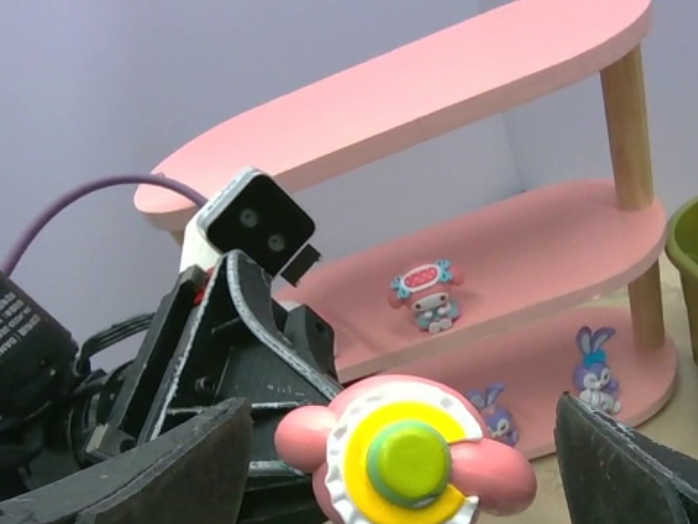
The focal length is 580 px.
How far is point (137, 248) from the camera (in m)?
0.707
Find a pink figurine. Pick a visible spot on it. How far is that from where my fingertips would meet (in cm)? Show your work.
Where the fingertips would meet: at (400, 408), depth ~ 14.9 cm
Pink figurine: at (425, 289), depth ~ 42.4 cm
Forward = object depth - fingertip depth = 42.4 - 14.9 = 27.5 cm
Right of the fingertips ~ 1.6 cm
Down from the fingertips ~ -5.4 cm
Distance = sqrt(forward**2 + right**2 + down**2) = sqrt(27.5**2 + 1.6**2 + (-5.4)**2) = 28.1 cm
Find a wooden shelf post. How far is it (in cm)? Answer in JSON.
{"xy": [622, 78], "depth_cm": 41.8}
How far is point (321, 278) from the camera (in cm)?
58.7
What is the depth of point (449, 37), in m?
0.457
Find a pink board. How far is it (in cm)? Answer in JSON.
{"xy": [532, 45], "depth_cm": 37.2}
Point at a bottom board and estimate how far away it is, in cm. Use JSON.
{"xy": [535, 358], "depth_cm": 63.4}
